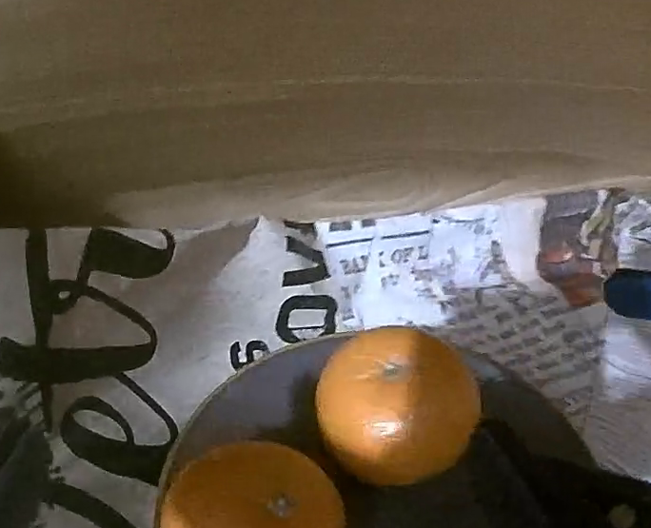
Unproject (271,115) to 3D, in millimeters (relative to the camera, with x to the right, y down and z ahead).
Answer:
(-26, -74, 283)

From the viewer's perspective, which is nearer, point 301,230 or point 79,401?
point 79,401

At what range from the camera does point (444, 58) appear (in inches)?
11.69

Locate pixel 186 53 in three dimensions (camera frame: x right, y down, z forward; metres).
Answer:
(-0.061, -0.095, 0.245)

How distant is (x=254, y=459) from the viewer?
0.618 feet

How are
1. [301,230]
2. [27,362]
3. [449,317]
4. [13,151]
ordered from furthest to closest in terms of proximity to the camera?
[449,317] → [301,230] → [13,151] → [27,362]

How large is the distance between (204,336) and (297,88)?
0.421ft

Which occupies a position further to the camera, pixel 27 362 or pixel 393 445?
pixel 393 445

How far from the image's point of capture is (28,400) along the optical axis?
0.187m

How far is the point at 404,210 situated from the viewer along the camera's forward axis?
1.172 ft

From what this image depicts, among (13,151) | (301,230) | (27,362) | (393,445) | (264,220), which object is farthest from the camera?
(301,230)

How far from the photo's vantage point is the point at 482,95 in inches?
12.67

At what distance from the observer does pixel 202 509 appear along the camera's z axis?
0.173 m

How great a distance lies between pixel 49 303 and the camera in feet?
0.596

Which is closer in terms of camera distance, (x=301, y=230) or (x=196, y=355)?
(x=196, y=355)

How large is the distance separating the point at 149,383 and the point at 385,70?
0.193 metres

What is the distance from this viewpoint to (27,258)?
170 millimetres

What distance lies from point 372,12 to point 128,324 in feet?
0.603

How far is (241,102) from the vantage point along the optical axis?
10.72 inches

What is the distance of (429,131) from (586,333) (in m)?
0.161

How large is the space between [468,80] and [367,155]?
72 millimetres

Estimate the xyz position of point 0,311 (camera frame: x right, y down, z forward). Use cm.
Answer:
(-10.3, 1.5, 16.6)

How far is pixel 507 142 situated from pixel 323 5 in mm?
158
